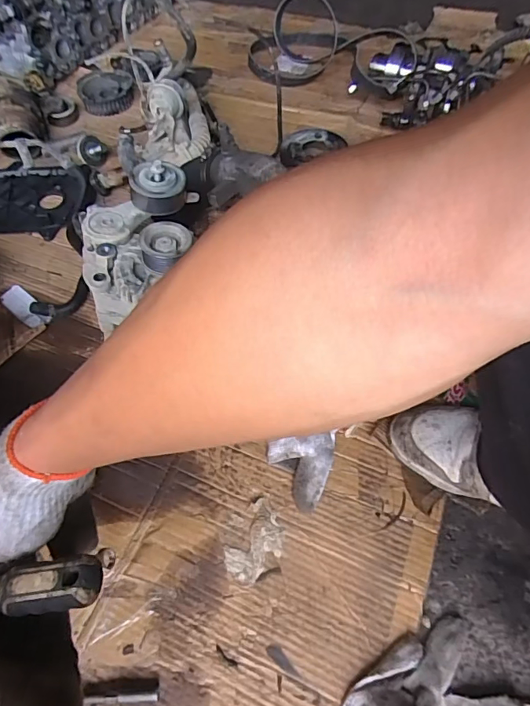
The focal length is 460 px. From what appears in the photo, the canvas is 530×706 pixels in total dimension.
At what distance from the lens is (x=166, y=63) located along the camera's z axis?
2.555ft

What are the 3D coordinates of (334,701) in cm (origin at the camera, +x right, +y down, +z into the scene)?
(6.2, 32.1, 42.9)

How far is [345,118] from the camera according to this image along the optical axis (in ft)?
2.90

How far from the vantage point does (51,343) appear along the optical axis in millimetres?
622

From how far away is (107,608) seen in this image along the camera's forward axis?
1.494 ft

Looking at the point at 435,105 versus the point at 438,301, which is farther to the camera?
the point at 435,105

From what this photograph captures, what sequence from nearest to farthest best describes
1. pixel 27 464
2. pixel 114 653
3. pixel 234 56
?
pixel 27 464
pixel 114 653
pixel 234 56

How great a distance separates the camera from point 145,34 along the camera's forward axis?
1.06 metres

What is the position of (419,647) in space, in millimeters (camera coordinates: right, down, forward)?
(145, 280, 450)

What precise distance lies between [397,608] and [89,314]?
0.53 metres

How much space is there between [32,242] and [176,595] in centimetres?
56.6

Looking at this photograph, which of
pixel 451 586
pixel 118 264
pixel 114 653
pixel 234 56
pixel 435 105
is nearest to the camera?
pixel 114 653

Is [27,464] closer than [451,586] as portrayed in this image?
Yes

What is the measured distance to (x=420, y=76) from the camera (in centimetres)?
84.6

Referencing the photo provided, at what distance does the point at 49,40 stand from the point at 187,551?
94.1 centimetres

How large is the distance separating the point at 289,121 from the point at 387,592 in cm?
81.2

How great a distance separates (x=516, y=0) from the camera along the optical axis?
114.6 cm

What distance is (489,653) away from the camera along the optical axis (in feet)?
1.51

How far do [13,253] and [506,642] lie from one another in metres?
0.80

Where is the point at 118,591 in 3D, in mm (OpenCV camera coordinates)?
(-152, 246, 464)

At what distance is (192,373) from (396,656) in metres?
0.42

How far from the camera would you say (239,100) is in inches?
36.92

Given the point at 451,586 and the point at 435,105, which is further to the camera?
the point at 435,105
